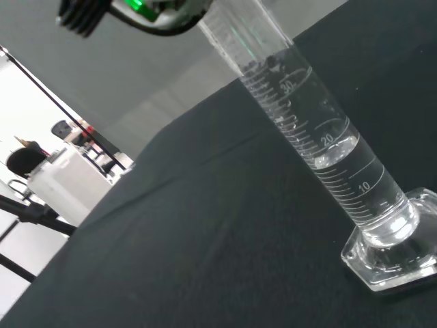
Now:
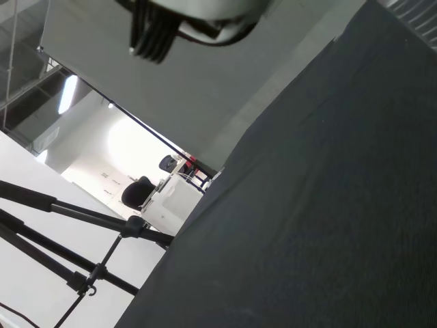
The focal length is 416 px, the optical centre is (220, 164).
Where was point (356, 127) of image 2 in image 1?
[269, 183]
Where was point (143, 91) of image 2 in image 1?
[49, 55]
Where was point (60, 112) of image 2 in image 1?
out of view
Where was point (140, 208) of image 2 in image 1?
[26, 176]
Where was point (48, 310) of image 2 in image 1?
out of view
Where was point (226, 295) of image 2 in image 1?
[144, 311]
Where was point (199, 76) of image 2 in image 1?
[114, 54]
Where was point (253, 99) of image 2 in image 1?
[166, 88]
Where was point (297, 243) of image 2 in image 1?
[214, 280]
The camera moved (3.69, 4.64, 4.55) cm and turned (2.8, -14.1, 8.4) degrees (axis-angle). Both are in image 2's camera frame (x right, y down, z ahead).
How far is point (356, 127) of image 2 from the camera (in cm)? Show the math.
Same point in image 1: (269, 183)
Lens distortion: small
Corrected for the turn = (269, 183) rotated by (-2.8, 14.1, -8.4) degrees = (382, 190)
Parallax in y = 190 - 127 = 63 px
Pixels from centre = 190 - 164 = 26 px
Depth = (focal length * move down - pixels from centre * move ahead) / parallax = (416 * 4.64 - 26 * 4.55) / 63 = (1930.24 - 118.3) / 63 = 1811.94 / 63 = 28.8 cm
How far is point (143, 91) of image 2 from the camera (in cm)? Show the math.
Same point in image 1: (49, 55)
Lens distortion: small
Corrected for the turn = (49, 55) rotated by (-2.8, 14.1, -8.4) degrees = (149, 100)
Parallax in y = 100 - 91 = 9 px, too small to triangulate
Depth ~ 237.8 cm
